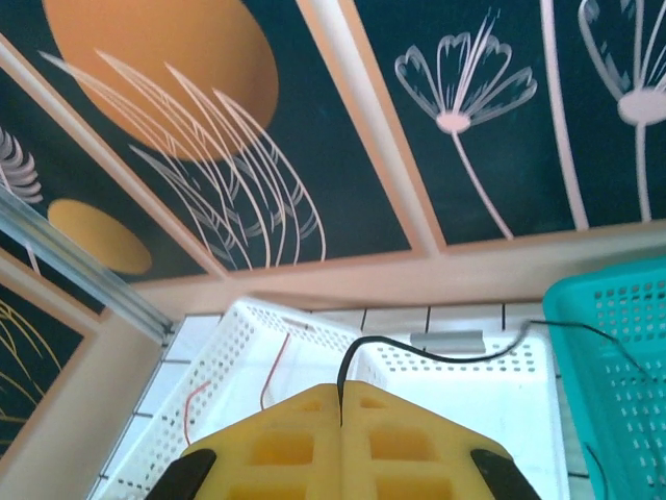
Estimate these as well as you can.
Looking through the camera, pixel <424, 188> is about 437 mm away.
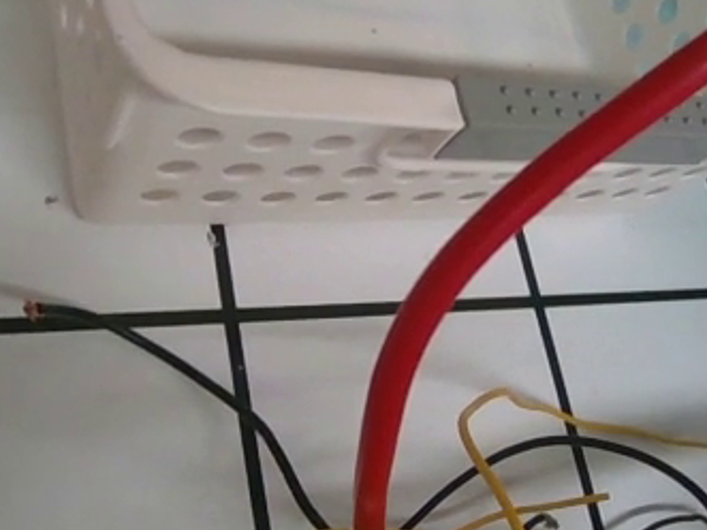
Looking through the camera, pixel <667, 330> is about 281 mm away.
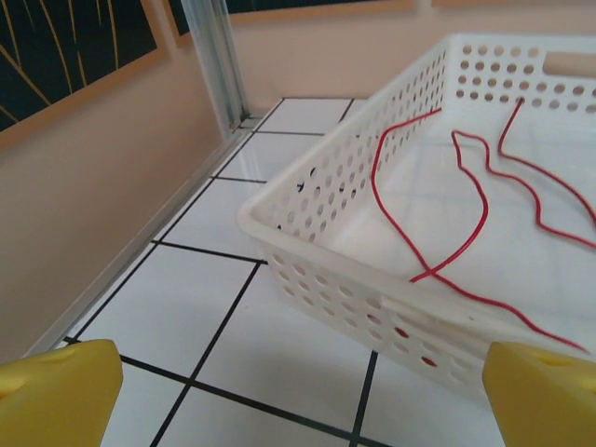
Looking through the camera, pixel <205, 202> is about 355 mm away.
